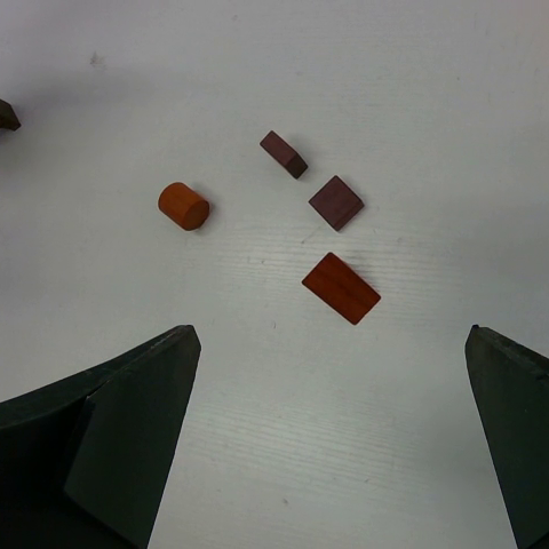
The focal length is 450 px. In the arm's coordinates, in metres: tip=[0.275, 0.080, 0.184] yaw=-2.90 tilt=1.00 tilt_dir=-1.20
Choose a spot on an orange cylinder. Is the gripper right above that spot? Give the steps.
Orange cylinder: pixel (178, 203)
Going straight down, the gripper lands at: (386, 334)
Offset right in the picture ~ -0.155 m
Offset up in the picture ~ 0.102 m
Picture right, in the arm's axes = (cos(yaw), sin(yaw)) = (cos(-2.90), sin(-2.90)) = (-0.971, -0.239)
Picture up, in the arm's axes = (-sin(yaw), cos(yaw)) = (0.239, -0.971)
Move = offset right * picture right + offset up * picture up = -0.155 * (-0.971, -0.239) + 0.102 * (0.239, -0.971) = (0.175, -0.062) m
New position = tip + move = (0.275, 0.080) + (0.175, -0.062) = (0.450, 0.018) m
Length of the move = sqrt(0.175**2 + (-0.062)**2) = 0.186 m
Lined up (within 0.02 m)? 0.186 >= 0.02, so no
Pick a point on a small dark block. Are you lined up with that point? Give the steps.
Small dark block: pixel (336, 203)
Going straight down, the gripper lands at: (386, 334)
Offset right in the picture ~ -0.033 m
Offset up in the picture ~ 0.097 m
Picture right, in the arm's axes = (cos(yaw), sin(yaw)) = (cos(-2.90), sin(-2.90)) = (-0.971, -0.239)
Picture up, in the arm's axes = (-sin(yaw), cos(yaw)) = (0.239, -0.971)
Move = offset right * picture right + offset up * picture up = -0.033 * (-0.971, -0.239) + 0.097 * (0.239, -0.971) = (0.055, -0.086) m
New position = tip + move = (0.275, 0.080) + (0.055, -0.086) = (0.330, -0.006) m
Length of the move = sqrt(0.055**2 + (-0.086)**2) = 0.102 m
Lined up (within 0.02 m)? 0.102 >= 0.02, so no
